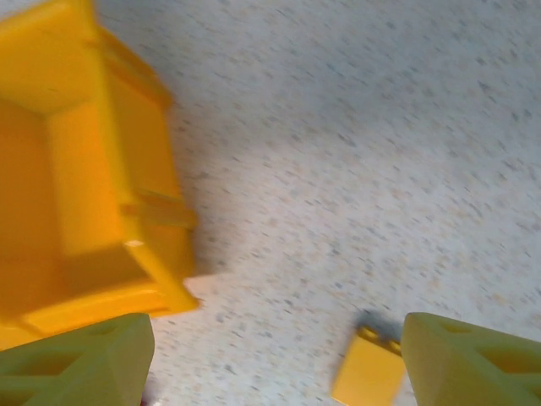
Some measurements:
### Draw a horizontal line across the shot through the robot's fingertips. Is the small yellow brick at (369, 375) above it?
No

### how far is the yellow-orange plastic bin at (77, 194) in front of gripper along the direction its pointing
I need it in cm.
15.5 centimetres

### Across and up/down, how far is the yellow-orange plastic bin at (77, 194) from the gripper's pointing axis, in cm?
Left 14.7 centimetres, then down 2.9 centimetres

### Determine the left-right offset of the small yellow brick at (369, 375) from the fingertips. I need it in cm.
Right 5.3 centimetres

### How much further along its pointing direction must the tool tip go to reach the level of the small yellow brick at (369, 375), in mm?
54 millimetres

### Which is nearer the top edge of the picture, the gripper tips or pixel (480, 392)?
The gripper tips

